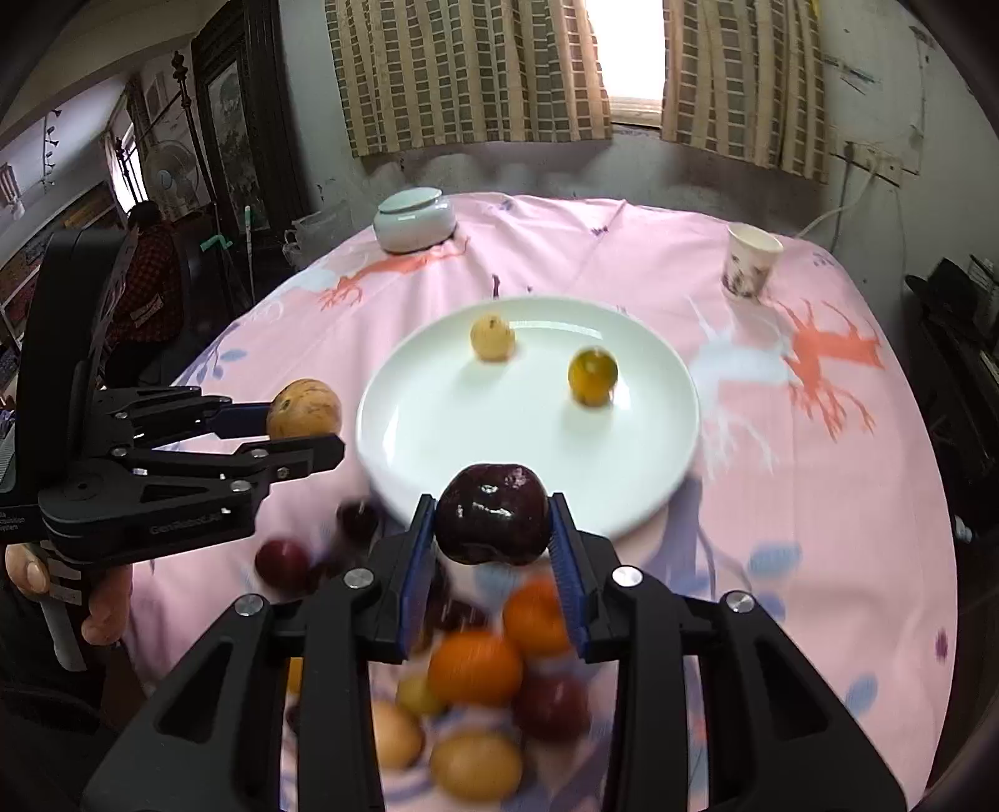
How far from the camera would you say the plate at (531, 430) is?
A. 1099 millimeters B. 562 millimeters C. 287 millimeters
C.
What's the minimum gripper opening that fits around the dark purple fruit at (491, 511), in mm?
32 millimeters.
Depth estimate for the dark purple fruit at (491, 511), please.
A. 165 millimeters B. 103 millimeters
B.
what is distance of the tan fruit at (305, 410) to the camera
A. 166 millimeters B. 83 millimeters
A.
